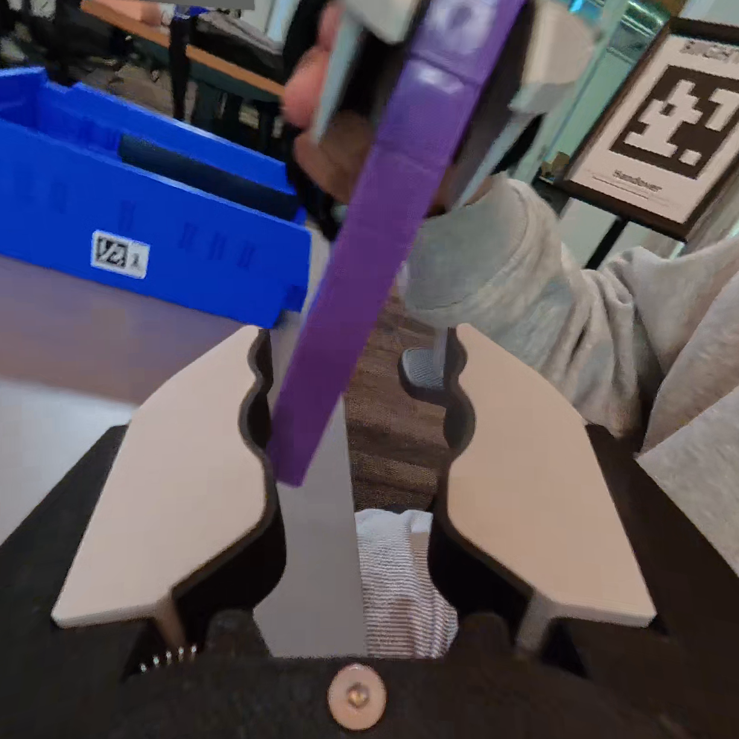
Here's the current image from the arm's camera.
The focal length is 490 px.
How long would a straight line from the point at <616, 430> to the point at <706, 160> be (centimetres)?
58.1 centimetres.

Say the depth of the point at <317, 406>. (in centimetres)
15.6 centimetres.

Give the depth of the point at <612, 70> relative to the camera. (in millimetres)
3853 millimetres.

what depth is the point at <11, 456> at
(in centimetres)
24.2 centimetres.

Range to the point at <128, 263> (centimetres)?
38.9 centimetres.

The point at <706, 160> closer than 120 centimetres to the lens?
Yes.

